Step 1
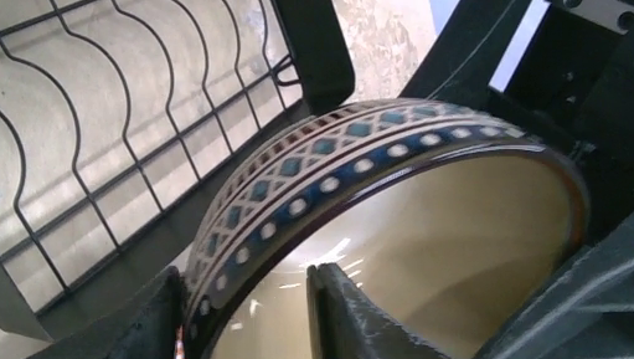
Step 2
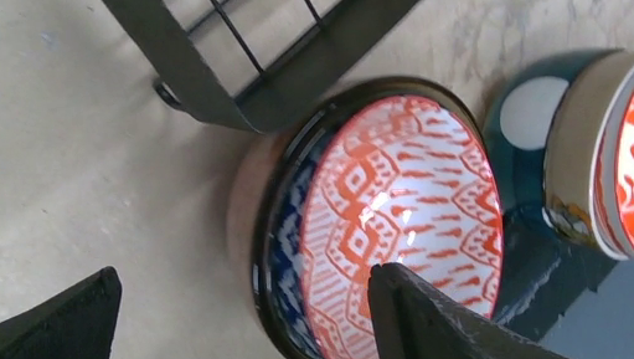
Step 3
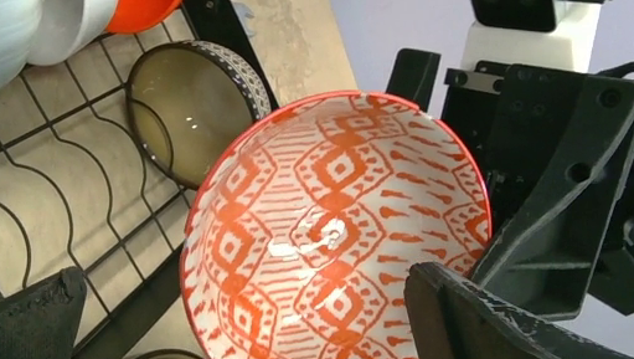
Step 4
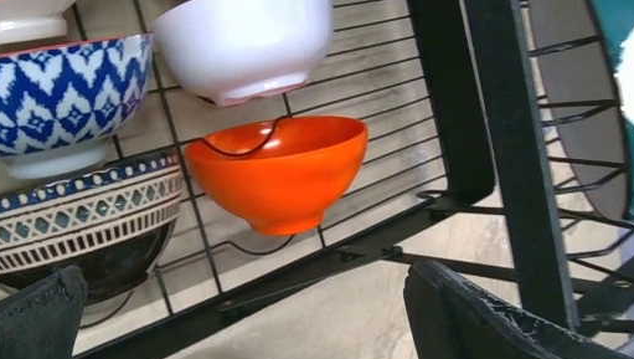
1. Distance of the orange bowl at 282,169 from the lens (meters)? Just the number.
0.281
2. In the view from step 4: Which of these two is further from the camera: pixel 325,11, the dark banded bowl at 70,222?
pixel 325,11
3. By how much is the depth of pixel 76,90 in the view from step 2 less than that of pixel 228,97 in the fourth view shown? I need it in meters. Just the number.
0.102
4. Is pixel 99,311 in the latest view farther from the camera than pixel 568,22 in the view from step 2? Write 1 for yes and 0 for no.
0
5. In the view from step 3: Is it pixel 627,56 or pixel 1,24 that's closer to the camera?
pixel 1,24
